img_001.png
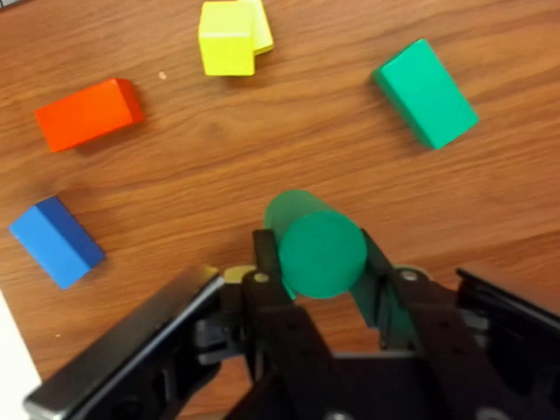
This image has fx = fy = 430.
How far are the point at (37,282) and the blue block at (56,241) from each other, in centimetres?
7 cm.
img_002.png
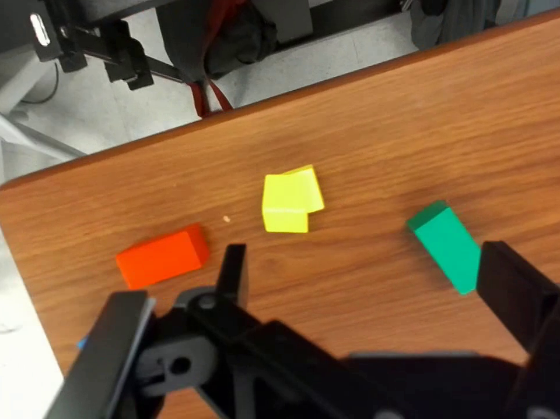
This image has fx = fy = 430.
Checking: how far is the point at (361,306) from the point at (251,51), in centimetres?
61 cm.
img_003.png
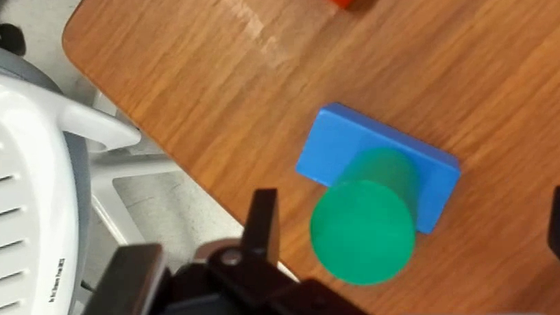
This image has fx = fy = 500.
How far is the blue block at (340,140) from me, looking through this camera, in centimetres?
19 cm.
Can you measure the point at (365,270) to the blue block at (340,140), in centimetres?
6 cm.
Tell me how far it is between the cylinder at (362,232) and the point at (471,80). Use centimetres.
9 cm.
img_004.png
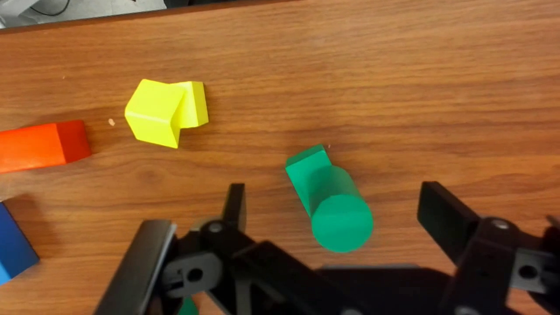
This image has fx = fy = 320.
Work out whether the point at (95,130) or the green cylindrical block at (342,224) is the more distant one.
The point at (95,130).
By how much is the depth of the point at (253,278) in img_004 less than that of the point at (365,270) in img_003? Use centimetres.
7 cm.
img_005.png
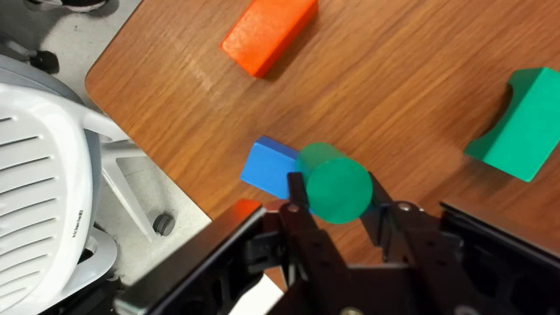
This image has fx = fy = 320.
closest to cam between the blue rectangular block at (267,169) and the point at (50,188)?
The blue rectangular block at (267,169).
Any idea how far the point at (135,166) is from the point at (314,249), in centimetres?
113 cm.
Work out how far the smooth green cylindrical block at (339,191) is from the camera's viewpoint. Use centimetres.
15 cm.
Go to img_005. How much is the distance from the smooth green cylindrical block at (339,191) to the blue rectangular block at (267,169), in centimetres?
7 cm.
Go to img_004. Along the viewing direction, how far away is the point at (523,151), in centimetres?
23 cm.
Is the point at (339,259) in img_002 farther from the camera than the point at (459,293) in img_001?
Yep.
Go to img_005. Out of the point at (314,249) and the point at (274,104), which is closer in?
The point at (314,249).
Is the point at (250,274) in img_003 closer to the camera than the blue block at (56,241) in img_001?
Yep.
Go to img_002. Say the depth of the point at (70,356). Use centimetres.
37 cm.
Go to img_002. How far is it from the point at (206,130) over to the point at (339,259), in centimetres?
14 cm.
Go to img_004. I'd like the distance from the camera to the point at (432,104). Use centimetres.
23 cm.
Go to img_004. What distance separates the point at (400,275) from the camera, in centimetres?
9 cm.
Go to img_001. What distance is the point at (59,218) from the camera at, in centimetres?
29 cm.
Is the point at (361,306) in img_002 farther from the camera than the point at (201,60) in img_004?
Yep.
